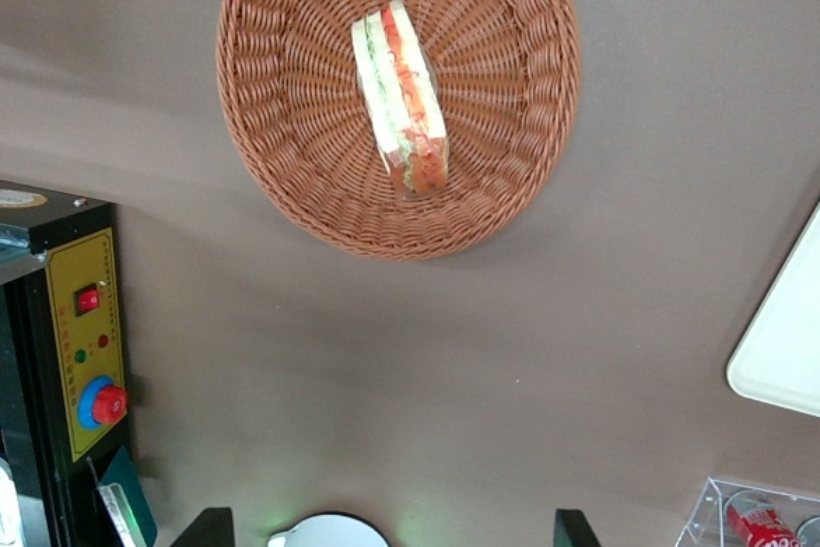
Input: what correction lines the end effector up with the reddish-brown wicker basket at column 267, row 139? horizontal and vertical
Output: left by 14cm and up by 18cm
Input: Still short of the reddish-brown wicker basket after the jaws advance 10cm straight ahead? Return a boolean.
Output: true
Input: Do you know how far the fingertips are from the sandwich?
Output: 32cm
